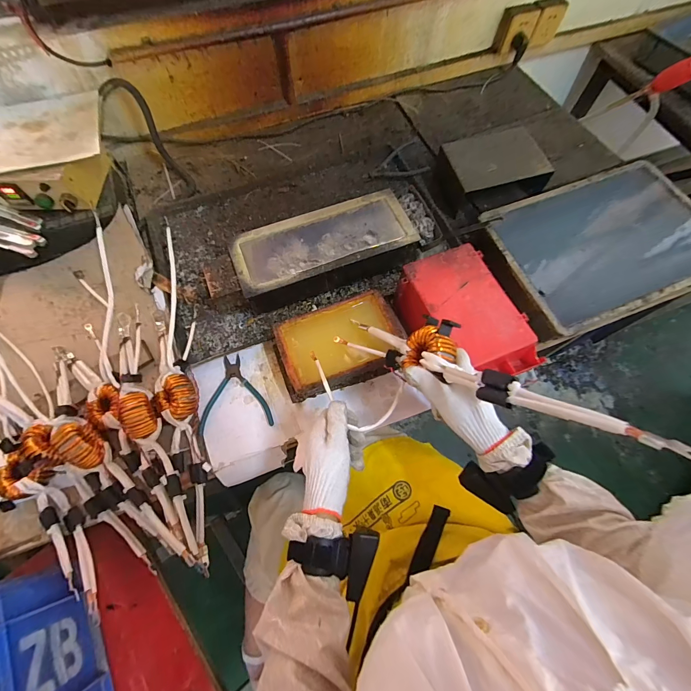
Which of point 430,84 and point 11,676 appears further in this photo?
point 430,84

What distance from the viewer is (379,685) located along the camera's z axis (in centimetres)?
22.4

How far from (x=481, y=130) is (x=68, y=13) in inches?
37.58

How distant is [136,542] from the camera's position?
1.748 feet

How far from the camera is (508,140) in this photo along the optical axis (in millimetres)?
772

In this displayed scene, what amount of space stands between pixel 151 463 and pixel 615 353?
1.89 m

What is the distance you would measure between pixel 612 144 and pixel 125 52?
148.7cm

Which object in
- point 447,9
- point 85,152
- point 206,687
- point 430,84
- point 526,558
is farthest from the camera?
point 430,84

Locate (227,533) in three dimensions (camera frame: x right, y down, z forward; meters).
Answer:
(-0.362, 0.574, 1.023)

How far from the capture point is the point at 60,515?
0.54m

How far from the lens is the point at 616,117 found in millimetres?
1121

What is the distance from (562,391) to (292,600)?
154.6 centimetres

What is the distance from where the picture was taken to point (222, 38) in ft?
2.36

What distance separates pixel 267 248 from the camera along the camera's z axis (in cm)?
62.4

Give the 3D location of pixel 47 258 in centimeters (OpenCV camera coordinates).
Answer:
(-62.2, -18.1, 69.8)

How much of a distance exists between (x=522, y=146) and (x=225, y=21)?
2.290ft

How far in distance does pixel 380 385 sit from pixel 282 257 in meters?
0.29

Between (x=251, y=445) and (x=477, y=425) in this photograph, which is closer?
(x=477, y=425)

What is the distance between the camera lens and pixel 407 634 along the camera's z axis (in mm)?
246

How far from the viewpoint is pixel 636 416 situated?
4.846 ft

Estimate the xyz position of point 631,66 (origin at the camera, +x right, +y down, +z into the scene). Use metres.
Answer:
(0.915, -0.892, 1.069)

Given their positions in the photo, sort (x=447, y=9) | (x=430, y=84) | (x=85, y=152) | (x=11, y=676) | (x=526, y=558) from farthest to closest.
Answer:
(x=430, y=84) → (x=447, y=9) → (x=85, y=152) → (x=11, y=676) → (x=526, y=558)
